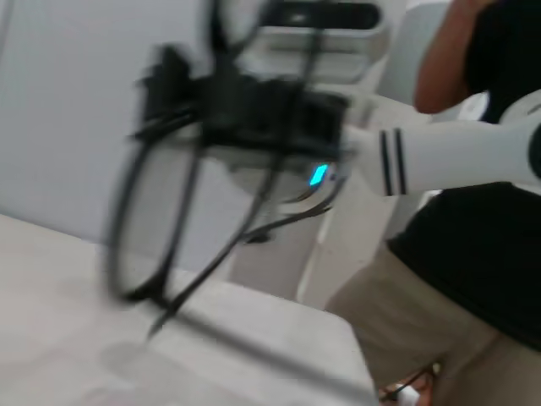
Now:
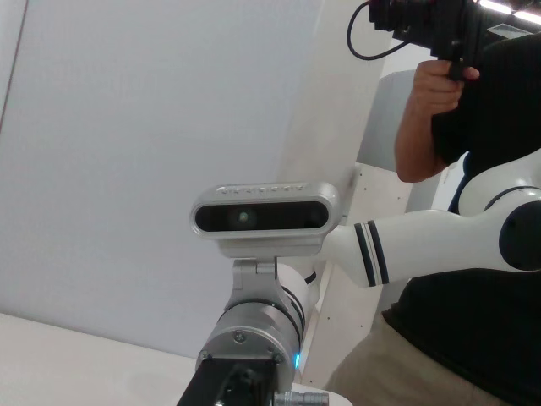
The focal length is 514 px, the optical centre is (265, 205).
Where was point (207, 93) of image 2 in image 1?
out of view
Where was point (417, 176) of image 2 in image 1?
[437, 104]
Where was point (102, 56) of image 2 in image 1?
out of view
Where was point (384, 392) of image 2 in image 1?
[381, 316]
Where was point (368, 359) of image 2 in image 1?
[368, 284]
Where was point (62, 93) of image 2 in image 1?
out of view
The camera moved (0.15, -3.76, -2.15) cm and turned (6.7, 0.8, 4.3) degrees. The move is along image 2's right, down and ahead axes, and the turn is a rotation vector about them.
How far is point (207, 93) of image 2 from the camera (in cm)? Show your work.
In image 1: out of view, so can't triangulate
Depth ≈ 67.0 cm
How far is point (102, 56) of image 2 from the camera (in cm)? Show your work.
In image 1: out of view, so can't triangulate
Depth ≈ 65.9 cm
